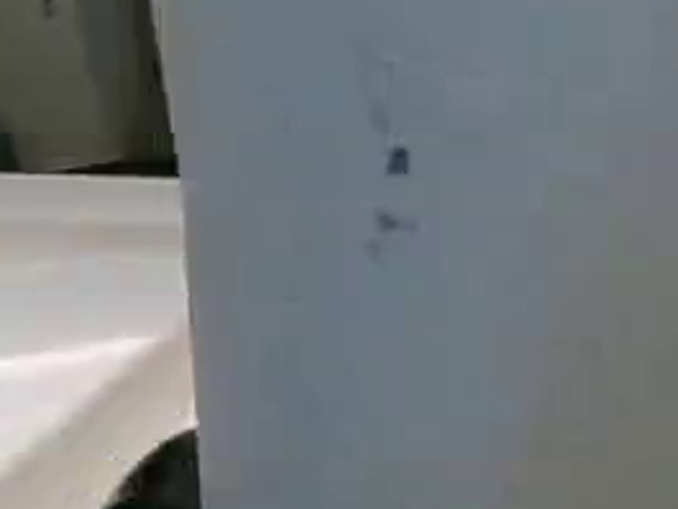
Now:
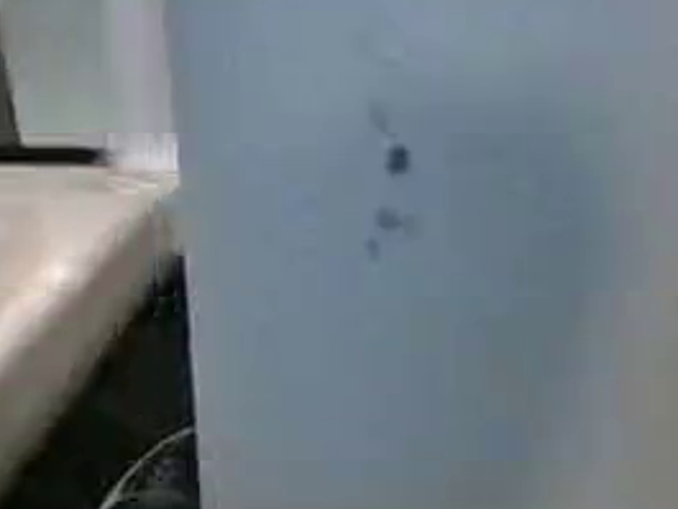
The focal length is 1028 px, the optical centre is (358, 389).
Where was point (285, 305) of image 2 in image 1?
moved
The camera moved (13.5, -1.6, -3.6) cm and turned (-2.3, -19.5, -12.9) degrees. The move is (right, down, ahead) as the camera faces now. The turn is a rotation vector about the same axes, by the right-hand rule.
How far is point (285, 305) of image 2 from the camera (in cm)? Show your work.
Same point in image 1: it moved, so can't triangulate
Depth ≈ 5.3 cm
